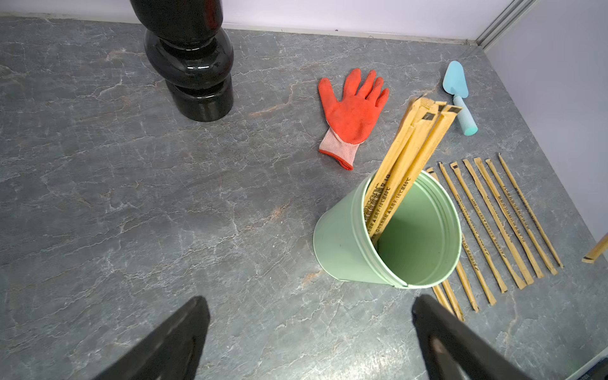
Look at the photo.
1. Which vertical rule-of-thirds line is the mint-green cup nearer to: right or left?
right
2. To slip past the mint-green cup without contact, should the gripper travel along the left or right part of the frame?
left
